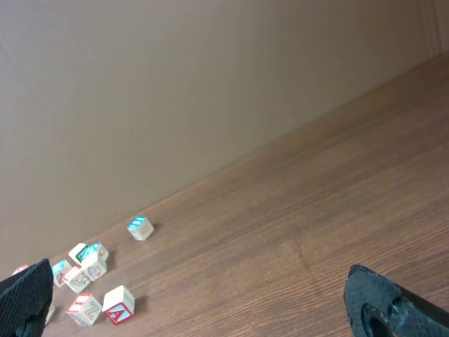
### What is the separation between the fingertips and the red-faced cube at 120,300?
32.7 centimeters

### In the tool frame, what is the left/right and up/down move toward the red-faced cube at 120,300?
10.0 centimeters to the left, 23.7 centimeters down

